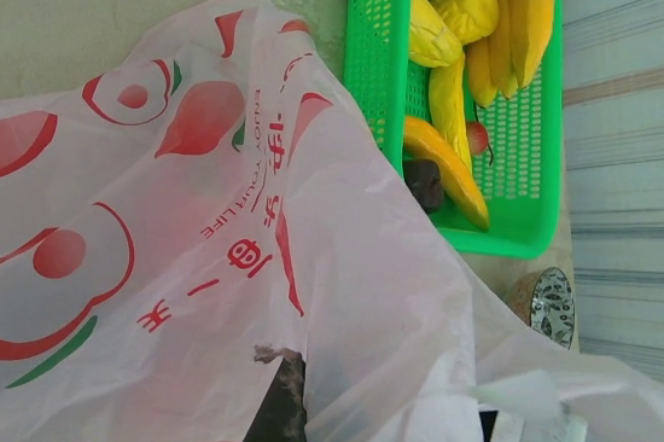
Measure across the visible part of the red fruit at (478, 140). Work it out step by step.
Real span: about 3.6 cm
Edges: (475, 121), (480, 153)
Span in the image = sqrt((480 - 475)^2 + (153 - 121)^2) = 32 px
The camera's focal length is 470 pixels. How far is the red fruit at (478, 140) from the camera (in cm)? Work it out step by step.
Depth = focal length * real span / span in the image = 470 * 3.6 / 32 = 52.9 cm
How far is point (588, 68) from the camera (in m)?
0.75
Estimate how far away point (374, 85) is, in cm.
36.6
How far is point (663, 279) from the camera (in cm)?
69.3
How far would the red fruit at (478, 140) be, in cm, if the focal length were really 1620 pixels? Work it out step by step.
Depth = focal length * real span / span in the image = 1620 * 3.6 / 32 = 182.2 cm
